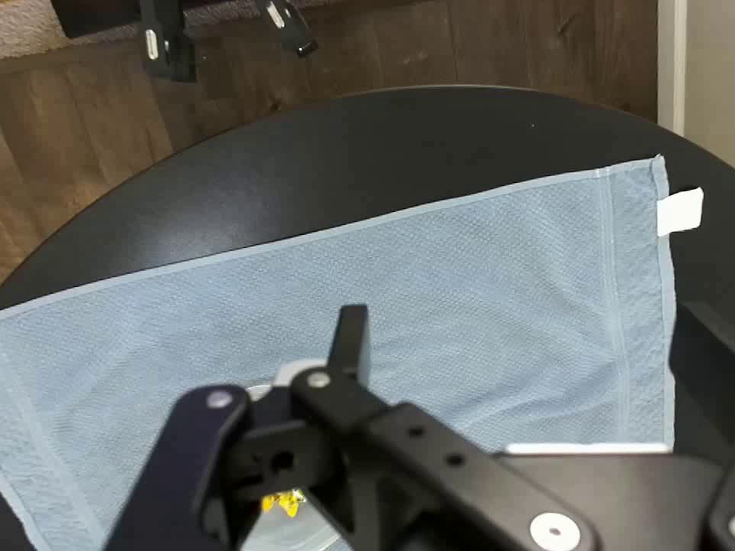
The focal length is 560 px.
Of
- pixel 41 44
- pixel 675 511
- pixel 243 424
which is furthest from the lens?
pixel 41 44

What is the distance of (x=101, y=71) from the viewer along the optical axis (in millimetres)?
1102

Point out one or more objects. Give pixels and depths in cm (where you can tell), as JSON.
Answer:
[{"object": "towel", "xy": [462, 261], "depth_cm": 49.6}, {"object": "lunchbox", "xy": [294, 531]}]

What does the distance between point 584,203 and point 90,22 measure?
0.920 metres

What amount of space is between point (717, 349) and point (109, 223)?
1.496ft

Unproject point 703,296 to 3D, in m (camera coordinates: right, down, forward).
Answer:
(0.332, 0.021, 0.527)

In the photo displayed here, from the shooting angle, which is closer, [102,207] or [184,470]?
[184,470]

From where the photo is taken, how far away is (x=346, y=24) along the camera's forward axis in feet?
3.557

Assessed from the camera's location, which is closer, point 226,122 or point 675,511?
point 675,511

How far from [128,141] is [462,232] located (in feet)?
2.923

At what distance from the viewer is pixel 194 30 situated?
107.6 centimetres

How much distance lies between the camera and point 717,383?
0.128 meters

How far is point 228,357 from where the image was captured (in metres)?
0.518

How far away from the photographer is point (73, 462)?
1.793ft

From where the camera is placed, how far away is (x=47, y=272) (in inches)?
19.11

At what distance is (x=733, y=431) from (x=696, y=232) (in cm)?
44.7

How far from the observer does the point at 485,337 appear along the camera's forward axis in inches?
20.62

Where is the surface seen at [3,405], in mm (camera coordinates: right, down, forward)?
(-314, 113, 521)
